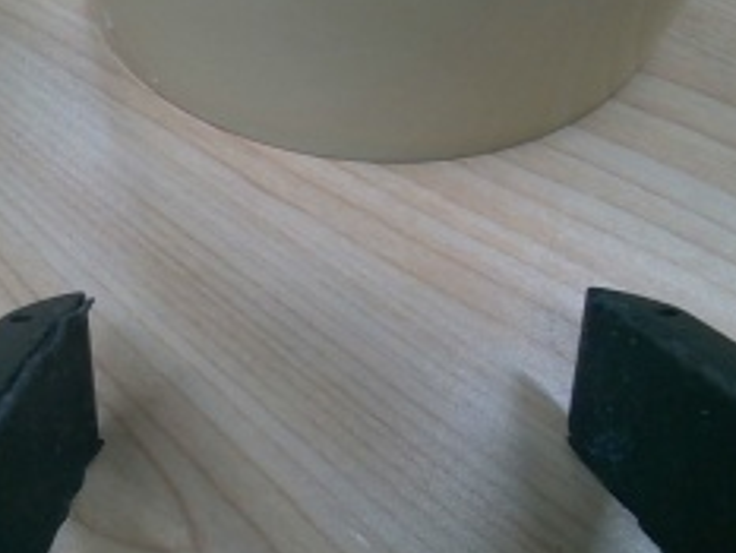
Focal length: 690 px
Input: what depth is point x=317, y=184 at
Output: 0.129 meters
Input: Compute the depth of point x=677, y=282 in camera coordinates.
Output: 0.127 meters
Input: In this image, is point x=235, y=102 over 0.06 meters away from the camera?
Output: yes
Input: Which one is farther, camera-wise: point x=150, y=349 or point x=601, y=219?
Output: point x=601, y=219
